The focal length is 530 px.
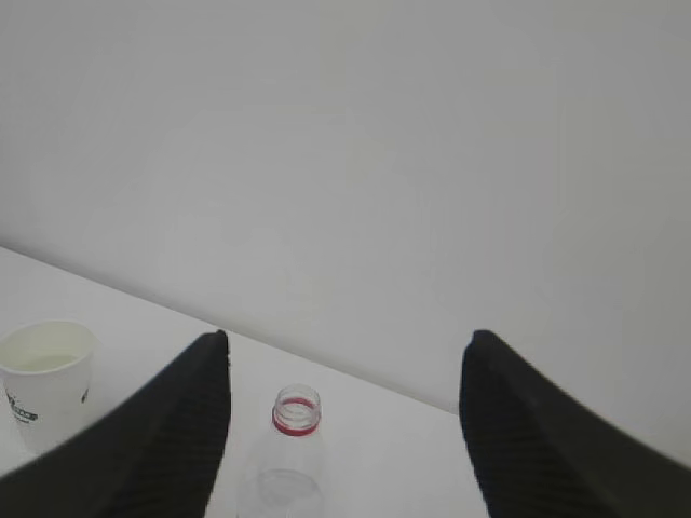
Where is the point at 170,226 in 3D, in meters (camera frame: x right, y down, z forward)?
(-0.242, -0.018, 0.724)

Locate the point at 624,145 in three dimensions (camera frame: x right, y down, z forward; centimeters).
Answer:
(25.9, -8.8, 50.0)

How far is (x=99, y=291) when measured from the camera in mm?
788

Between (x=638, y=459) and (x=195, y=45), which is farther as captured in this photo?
(x=195, y=45)

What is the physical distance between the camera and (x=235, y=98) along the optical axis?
0.610 metres

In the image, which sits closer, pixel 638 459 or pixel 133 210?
pixel 638 459

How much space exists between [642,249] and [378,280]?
28.3 centimetres

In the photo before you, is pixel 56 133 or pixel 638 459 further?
pixel 56 133

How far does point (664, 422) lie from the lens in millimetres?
592

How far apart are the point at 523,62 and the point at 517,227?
167 mm

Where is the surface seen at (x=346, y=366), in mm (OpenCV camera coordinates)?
(-3, 171, 714)

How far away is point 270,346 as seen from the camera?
73.4cm

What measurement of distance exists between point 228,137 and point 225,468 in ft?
1.206

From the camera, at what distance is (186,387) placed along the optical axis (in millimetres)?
92

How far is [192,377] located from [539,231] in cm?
51.6

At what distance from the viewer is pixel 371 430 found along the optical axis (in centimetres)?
62.5

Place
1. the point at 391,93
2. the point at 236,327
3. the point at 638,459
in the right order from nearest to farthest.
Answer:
the point at 638,459, the point at 391,93, the point at 236,327

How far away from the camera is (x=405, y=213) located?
1.960ft

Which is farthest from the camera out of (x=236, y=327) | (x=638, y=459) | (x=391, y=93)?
(x=236, y=327)

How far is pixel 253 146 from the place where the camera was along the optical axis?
2.059 feet

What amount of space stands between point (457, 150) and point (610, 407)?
13.53 inches

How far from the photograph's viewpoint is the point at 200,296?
2.480 ft
